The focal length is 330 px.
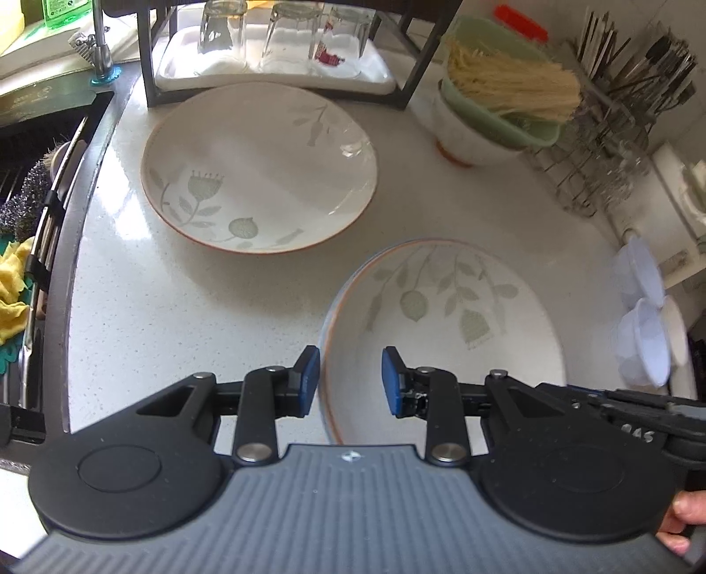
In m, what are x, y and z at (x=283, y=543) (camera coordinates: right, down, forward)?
(-0.010, 0.040, 0.037)

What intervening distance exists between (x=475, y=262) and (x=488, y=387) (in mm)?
166

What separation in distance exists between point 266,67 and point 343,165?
176 millimetres

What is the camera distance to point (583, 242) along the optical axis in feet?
1.23

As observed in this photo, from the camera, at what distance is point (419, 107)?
1.234 ft

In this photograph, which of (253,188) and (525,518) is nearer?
(525,518)

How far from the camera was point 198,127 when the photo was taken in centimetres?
24.0

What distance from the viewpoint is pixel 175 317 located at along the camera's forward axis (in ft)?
0.64

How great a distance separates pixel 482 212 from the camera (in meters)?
0.33

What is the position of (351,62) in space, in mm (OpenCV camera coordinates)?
(-2, -257, 333)

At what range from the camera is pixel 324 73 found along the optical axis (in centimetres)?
32.7

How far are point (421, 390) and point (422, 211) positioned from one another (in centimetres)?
22.3

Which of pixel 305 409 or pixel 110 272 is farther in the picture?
pixel 110 272

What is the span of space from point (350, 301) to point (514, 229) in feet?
0.77

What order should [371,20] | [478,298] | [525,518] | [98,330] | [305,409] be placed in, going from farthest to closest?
1. [371,20]
2. [478,298]
3. [98,330]
4. [305,409]
5. [525,518]

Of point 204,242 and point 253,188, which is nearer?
point 204,242

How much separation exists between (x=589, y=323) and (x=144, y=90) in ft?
1.89

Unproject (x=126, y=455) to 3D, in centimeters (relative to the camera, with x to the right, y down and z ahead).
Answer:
(-4.7, 3.6, 4.9)

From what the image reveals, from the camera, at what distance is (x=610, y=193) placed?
13.93 inches

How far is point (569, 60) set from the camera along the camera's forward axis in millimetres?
380

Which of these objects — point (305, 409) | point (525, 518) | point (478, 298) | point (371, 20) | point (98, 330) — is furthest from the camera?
point (371, 20)

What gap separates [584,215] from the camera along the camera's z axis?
407mm

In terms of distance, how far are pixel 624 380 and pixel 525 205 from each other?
0.864 feet
